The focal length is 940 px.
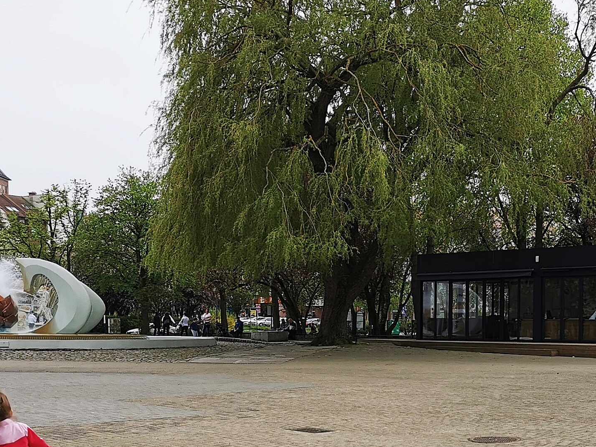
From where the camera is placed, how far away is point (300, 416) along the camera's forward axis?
13864 mm

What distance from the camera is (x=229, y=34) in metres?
28.7

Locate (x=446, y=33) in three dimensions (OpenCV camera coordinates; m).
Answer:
(4.49, -5.74, 28.68)

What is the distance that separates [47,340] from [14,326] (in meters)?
2.18

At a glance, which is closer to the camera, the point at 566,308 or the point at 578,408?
the point at 578,408

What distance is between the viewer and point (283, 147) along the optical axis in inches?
1135

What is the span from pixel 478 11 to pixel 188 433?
20.7 meters

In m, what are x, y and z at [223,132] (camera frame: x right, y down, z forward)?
(-2.16, -2.64, 27.35)

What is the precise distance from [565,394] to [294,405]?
17.8 ft

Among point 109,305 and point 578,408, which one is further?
point 109,305

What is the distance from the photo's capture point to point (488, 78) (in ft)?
92.9

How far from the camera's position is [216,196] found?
89.5 ft

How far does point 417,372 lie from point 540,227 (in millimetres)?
18034

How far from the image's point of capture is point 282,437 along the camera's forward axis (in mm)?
11559

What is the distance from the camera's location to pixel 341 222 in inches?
1062

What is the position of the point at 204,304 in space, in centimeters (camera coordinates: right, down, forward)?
(-662, 574, 6640)

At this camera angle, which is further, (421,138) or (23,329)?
(23,329)

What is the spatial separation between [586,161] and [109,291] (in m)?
28.0

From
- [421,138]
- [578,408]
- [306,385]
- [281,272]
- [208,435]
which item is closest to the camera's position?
[208,435]

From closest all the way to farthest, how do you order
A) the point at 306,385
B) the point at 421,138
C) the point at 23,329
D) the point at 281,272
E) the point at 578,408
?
the point at 578,408, the point at 306,385, the point at 421,138, the point at 23,329, the point at 281,272

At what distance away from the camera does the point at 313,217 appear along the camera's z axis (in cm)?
2701

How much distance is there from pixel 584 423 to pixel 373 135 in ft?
50.6

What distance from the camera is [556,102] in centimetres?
3396
